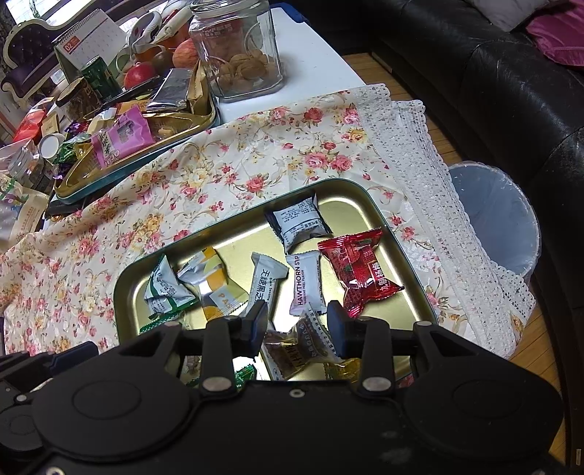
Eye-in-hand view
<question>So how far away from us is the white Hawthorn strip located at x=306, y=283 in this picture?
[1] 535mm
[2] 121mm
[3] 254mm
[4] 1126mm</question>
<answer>3</answer>
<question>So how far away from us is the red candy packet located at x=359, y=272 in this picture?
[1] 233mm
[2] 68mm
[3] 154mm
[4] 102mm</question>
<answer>1</answer>
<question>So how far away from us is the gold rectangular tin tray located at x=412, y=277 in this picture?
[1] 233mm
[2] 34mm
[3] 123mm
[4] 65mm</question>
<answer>1</answer>
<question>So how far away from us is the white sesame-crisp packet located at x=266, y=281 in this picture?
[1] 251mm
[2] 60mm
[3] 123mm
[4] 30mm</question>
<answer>1</answer>
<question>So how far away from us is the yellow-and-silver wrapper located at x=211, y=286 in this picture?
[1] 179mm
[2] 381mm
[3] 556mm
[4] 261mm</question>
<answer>4</answer>
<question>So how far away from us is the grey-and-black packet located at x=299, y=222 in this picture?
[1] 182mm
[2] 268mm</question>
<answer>2</answer>
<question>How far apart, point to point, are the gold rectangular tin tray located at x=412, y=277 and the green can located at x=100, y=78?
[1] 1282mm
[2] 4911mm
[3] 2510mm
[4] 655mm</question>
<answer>4</answer>
